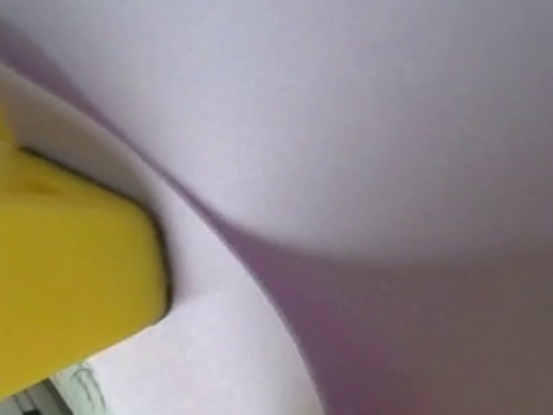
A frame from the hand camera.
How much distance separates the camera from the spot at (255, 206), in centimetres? It's 9.5 cm away.
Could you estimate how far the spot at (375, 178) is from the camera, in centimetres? 9.4 cm.
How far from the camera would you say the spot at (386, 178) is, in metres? Somewhere near 0.093 m.
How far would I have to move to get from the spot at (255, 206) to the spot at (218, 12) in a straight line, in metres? Around 0.026 m.
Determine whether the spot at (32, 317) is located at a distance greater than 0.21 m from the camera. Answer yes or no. No
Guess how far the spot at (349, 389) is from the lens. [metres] Approximately 0.097 m.
